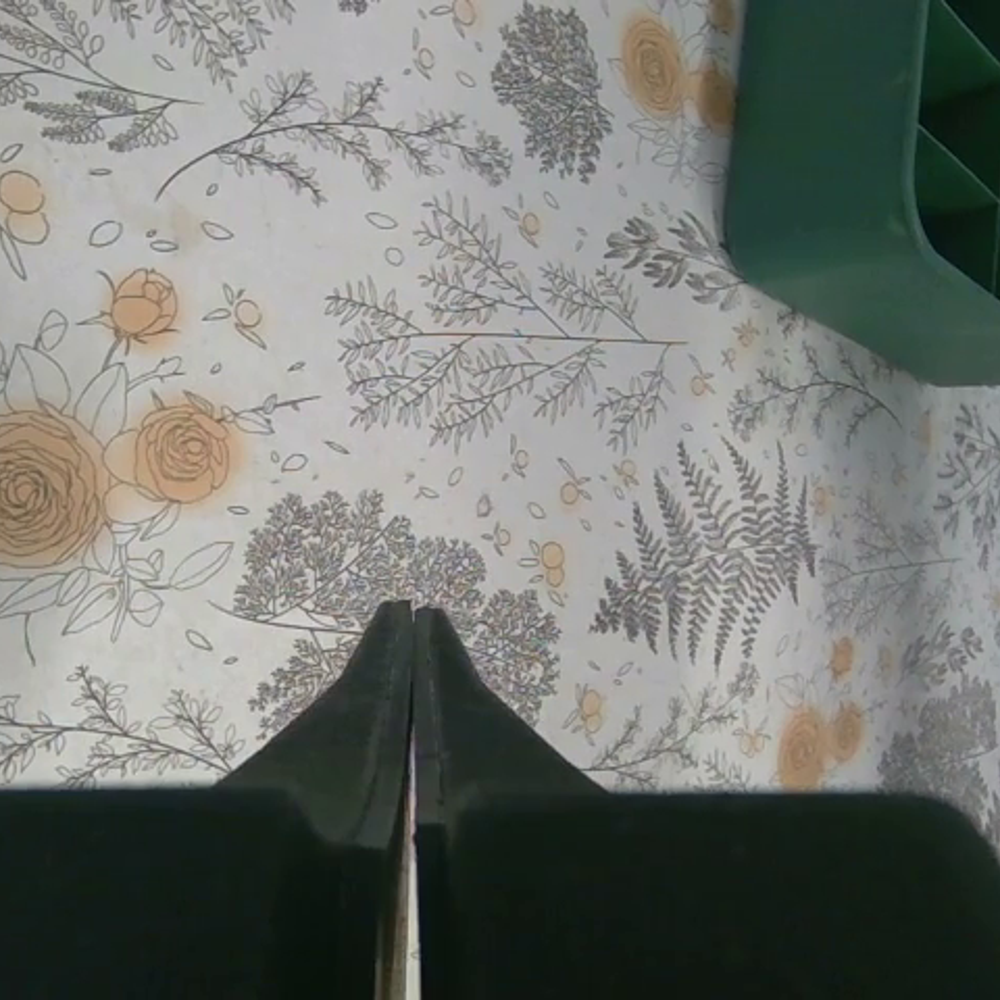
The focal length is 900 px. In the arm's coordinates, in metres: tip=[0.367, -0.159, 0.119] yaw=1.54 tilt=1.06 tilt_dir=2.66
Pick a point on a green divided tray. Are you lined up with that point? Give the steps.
Green divided tray: pixel (890, 84)
Where the gripper would land if lowered straight down: (164, 588)
Offset right in the image ≈ 0.234 m
Offset up in the image ≈ 0.176 m
Image right, in the arm's axes = (cos(yaw), sin(yaw)) = (cos(1.54), sin(1.54)) = (0.031, 1.000)
Image up, in the arm's axes = (-sin(yaw), cos(yaw)) = (-1.000, 0.031)
Move = offset right × image right + offset up × image up = 0.234 × (0.031, 1.000) + 0.176 × (-1.000, 0.031) = (-0.169, 0.239) m
Target = tip + move = (0.367, -0.159) + (-0.169, 0.239) = (0.198, 0.080) m
Distance to move = √((-0.169)² + 0.239²) = 0.293 m
Lined up (within 0.02 m)? 0.293 ≥ 0.02, so no
